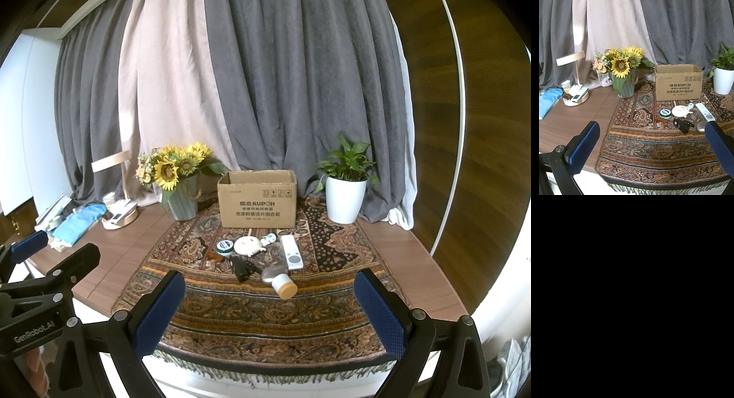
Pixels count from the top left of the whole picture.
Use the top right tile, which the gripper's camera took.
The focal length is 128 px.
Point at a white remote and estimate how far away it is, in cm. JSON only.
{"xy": [704, 111], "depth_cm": 51.3}
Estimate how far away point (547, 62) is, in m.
0.721
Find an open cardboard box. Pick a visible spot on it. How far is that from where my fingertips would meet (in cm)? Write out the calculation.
Where the fingertips would meet: at (651, 118), depth: about 13.1 cm
Open cardboard box: at (678, 82), depth: about 58.9 cm
Forward = object depth - fingertip depth = 58.9 - 13.1 = 45.8 cm
Right of the fingertips: about 12.3 cm
Down from the fingertips: about -4.6 cm
Total distance = sqrt(forward^2 + right^2 + down^2) = sqrt(45.8^2 + 12.3^2 + (-4.6)^2) = 47.6 cm
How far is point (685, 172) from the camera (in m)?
0.284
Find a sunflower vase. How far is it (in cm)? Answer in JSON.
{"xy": [624, 77], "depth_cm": 55.8}
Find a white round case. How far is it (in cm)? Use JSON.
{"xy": [679, 111], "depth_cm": 50.0}
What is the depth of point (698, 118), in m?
0.493
